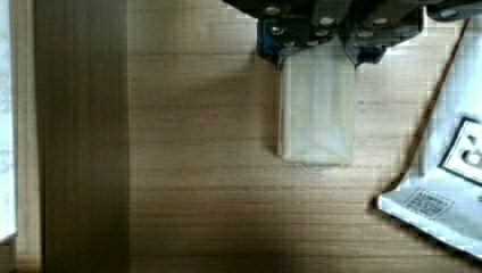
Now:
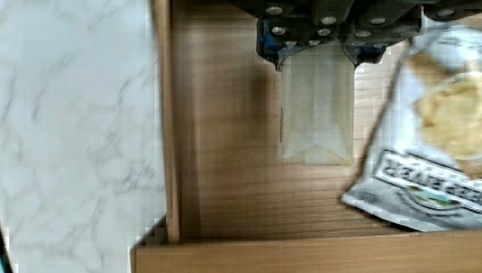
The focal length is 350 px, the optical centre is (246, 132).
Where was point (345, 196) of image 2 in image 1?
[382, 199]
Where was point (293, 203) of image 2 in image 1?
[291, 205]
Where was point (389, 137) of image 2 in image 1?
[474, 96]
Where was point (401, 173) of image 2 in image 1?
out of view
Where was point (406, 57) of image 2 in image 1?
out of view
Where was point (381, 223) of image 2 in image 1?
[437, 249]
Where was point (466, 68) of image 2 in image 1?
out of view
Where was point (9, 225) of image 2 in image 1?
out of view
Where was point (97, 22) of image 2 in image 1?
out of view
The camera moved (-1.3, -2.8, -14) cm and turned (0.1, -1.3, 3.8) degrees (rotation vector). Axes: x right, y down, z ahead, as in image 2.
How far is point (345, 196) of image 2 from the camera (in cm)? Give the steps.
Same point in image 1: (382, 199)
Lens distortion: small
Without the rotation = (382, 199) rotated by (-0.1, 1.3, -3.8) degrees = (395, 191)
Shift in x = 395 - 345 = 50 px
Pixels from centre = 395 - 246 = 149 px
Depth = (focal length × move right - pixels from centre × move ahead) / shift = (350 × (-1.3) - 149 × (-14)) / 50 = (-455 - (-2086)) / 50 = 1631 / 50 = 32.6 cm
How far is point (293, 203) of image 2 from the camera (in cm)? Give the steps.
Same point in image 1: (291, 205)
Lens distortion: small
Without the rotation = (291, 205) rotated by (-0.1, 1.3, -3.8) degrees = (304, 202)
Shift in x = 304 - 293 = 11 px
Pixels from centre = 304 - 246 = 58 px
Depth = (focal length × move right - pixels from centre × move ahead) / shift = (350 × (-1.3) - 58 × (-14)) / 11 = (-455 - (-812)) / 11 = 357 / 11 = 32.5 cm
